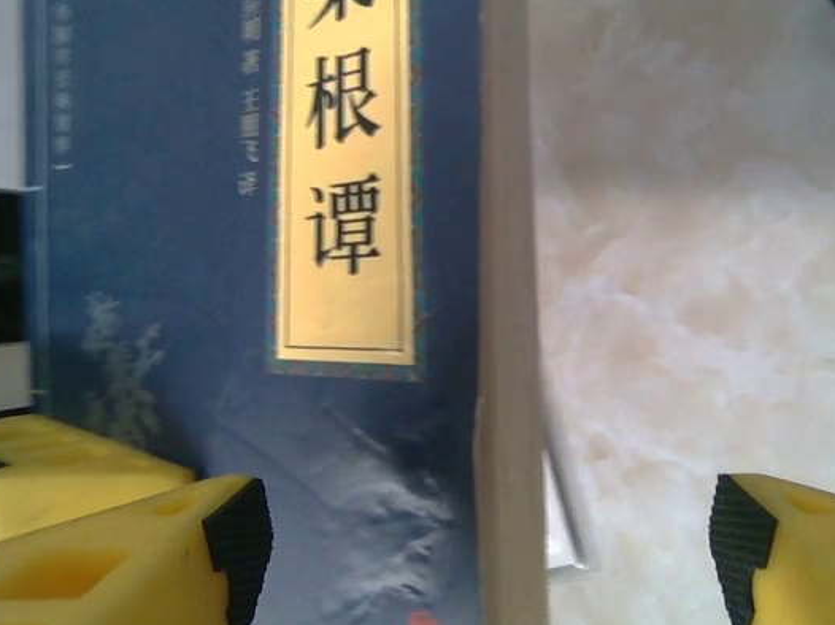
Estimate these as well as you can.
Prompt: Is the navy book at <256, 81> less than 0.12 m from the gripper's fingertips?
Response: yes

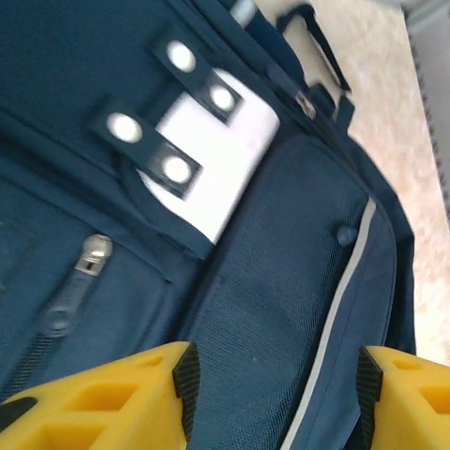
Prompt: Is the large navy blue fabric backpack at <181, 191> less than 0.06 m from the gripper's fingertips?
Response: no

